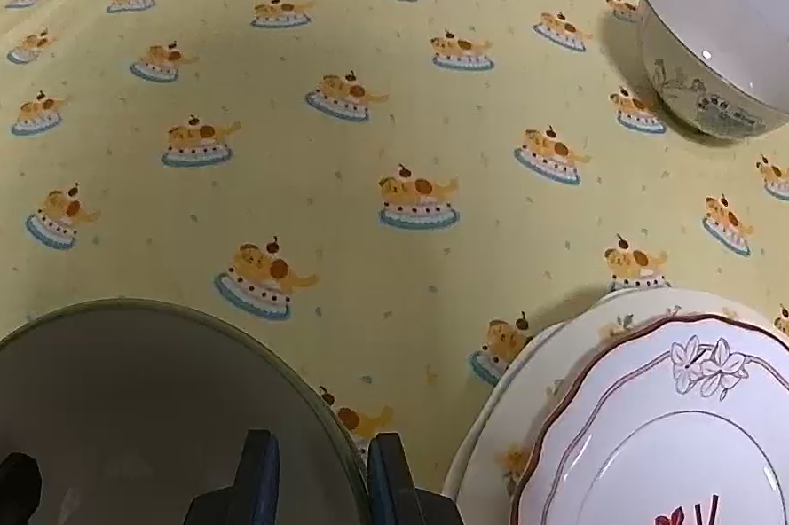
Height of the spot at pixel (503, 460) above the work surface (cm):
4
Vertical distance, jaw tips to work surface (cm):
8
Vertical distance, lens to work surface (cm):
22
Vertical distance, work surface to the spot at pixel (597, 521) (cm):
3
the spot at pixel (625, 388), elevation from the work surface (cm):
5
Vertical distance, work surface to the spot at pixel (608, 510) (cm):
3
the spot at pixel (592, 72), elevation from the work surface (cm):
0
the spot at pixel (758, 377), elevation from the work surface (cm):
5
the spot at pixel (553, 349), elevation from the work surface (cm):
4
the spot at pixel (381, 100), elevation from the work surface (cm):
0
